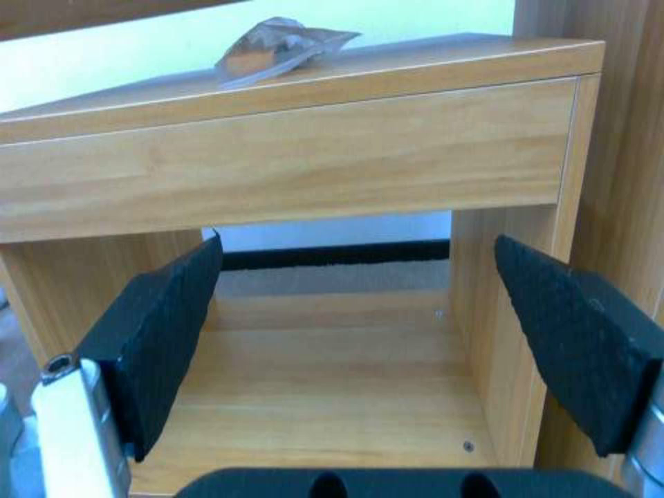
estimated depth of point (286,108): 11 in
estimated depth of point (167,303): 3 in
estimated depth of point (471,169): 11 in
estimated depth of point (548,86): 10 in
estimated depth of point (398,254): 42 in
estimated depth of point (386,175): 11 in
